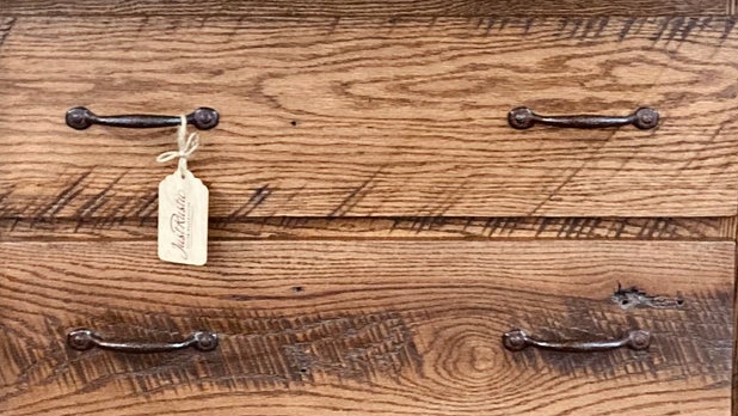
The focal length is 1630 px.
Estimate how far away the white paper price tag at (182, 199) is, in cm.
131.2
